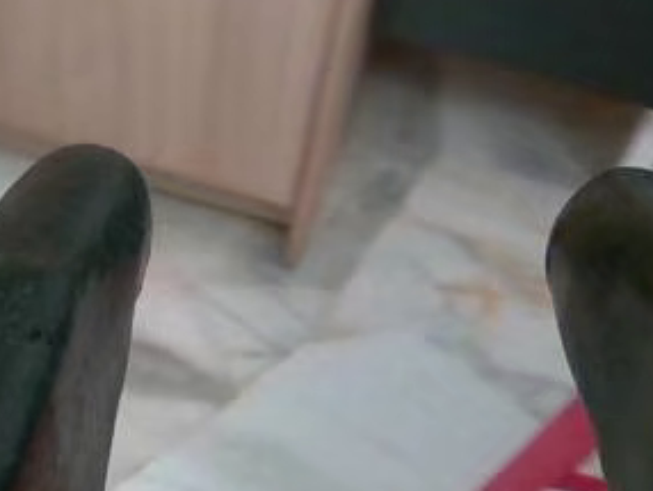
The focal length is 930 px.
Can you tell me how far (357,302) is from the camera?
39.44 inches

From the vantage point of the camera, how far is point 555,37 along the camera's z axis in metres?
0.927

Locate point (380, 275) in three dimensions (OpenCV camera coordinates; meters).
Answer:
(0.057, 0.031, 1.032)

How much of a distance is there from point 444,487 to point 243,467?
0.615 ft

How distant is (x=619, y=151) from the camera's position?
4.091 ft

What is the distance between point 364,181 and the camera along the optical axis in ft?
3.691

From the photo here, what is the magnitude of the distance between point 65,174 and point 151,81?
809mm

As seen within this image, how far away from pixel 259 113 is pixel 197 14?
0.115 metres

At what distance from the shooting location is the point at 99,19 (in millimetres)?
836

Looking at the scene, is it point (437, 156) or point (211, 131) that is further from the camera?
point (437, 156)

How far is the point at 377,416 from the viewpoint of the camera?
3.001 feet

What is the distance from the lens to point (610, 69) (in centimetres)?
94.0

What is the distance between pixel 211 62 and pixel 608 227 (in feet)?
2.557

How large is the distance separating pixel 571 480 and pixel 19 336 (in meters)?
0.649

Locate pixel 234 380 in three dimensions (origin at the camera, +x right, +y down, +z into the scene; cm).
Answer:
(-9.2, 13.0, 91.1)

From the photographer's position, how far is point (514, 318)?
102.8cm

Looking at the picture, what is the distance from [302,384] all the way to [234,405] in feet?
0.236

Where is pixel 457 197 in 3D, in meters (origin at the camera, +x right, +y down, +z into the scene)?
(0.158, -0.061, 1.136)

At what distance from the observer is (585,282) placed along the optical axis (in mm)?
100
